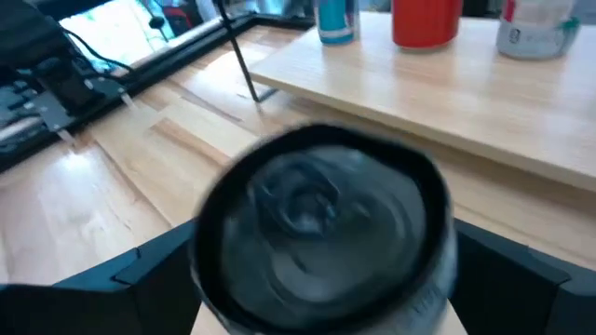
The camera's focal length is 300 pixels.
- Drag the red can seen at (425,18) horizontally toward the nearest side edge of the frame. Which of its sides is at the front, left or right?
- Right
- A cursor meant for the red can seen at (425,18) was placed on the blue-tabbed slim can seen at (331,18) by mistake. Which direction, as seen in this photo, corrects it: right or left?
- Right
